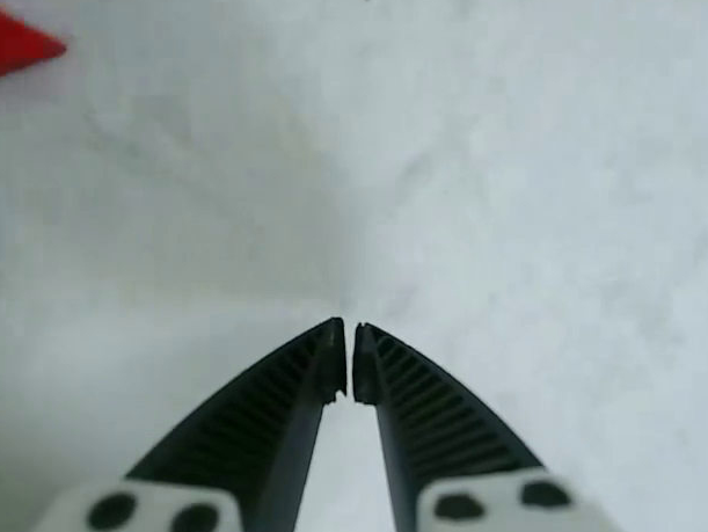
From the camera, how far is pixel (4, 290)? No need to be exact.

The camera is 5 inches from pixel (4, 290).

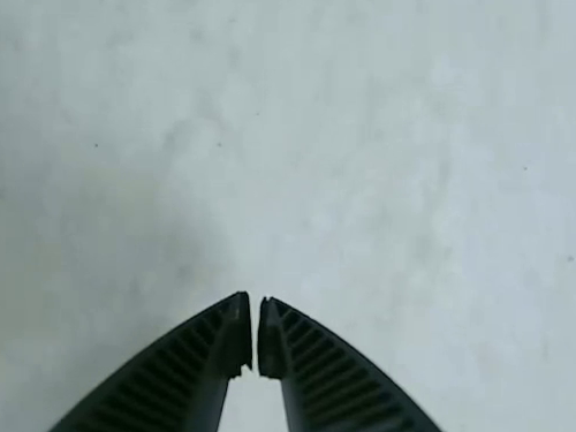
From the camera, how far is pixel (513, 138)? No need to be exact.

The camera is 6 inches from pixel (513, 138).

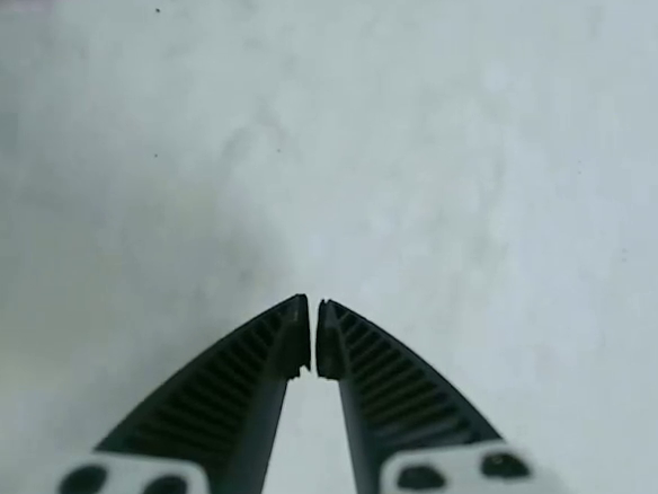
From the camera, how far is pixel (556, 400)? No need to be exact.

The camera is 6 inches from pixel (556, 400).

